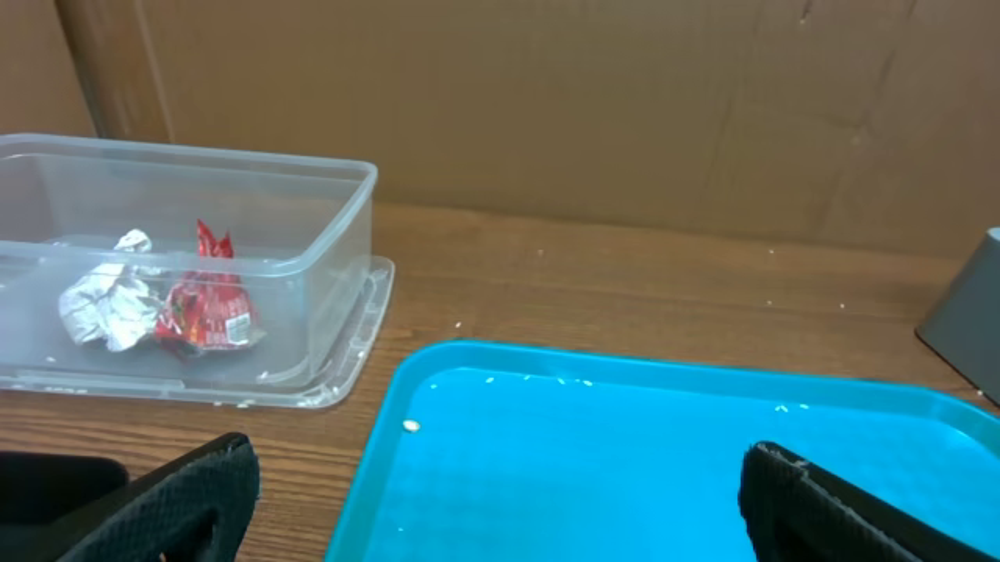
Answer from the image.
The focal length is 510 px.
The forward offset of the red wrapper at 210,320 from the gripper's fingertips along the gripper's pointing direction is 0.184 m.
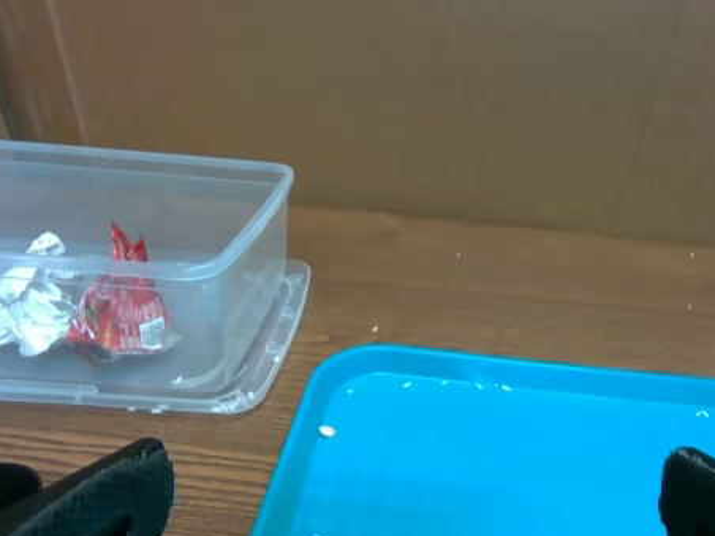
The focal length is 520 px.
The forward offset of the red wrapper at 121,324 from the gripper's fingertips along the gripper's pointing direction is 0.183 m.
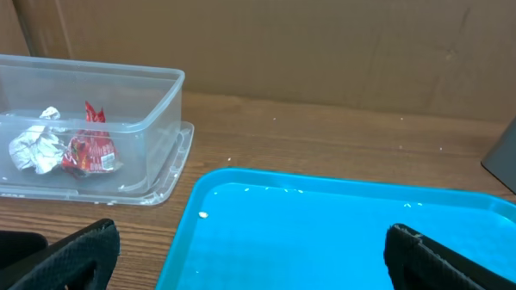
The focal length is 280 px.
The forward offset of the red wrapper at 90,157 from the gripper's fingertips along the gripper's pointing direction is 0.184 m.
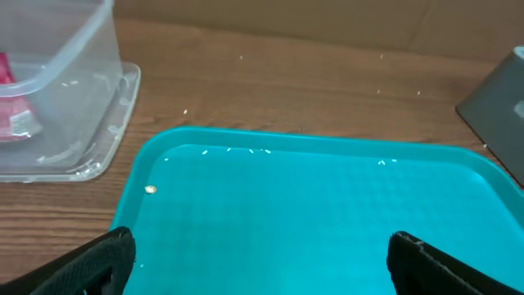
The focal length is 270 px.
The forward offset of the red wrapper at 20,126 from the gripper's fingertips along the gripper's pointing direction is 0.117 m.
